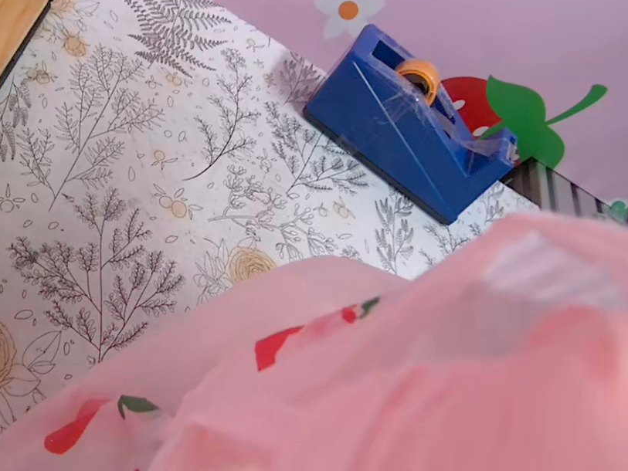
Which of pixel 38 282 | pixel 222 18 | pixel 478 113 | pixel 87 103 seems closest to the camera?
pixel 38 282

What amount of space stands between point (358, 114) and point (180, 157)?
6.24 inches

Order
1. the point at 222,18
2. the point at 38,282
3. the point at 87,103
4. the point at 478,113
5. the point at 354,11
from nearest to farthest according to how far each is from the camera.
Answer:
1. the point at 38,282
2. the point at 87,103
3. the point at 222,18
4. the point at 354,11
5. the point at 478,113

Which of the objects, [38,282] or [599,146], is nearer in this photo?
[38,282]

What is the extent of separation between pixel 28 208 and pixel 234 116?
0.192 m

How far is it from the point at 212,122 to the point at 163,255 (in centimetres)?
12.9

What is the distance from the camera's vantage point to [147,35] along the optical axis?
0.407 metres

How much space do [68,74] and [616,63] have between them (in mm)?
468

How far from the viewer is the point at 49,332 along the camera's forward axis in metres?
0.249

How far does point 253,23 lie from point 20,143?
32.9 cm

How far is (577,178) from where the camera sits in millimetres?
642

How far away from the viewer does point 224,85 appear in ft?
1.409

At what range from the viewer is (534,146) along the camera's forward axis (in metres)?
0.621

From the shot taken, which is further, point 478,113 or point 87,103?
point 478,113

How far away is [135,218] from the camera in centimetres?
31.6

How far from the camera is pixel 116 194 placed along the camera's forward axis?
31.5 cm

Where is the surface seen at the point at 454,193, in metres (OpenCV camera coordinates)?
(0.102, -0.032, 0.475)

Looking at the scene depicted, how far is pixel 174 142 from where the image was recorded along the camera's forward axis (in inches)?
14.47

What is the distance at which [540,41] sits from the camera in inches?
21.45

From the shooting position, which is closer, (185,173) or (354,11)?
(185,173)

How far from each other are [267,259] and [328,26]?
287mm

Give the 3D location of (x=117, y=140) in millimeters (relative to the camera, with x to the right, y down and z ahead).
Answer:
(-134, -62, 337)

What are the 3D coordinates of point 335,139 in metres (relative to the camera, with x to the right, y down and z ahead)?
(0.013, -0.076, 0.471)
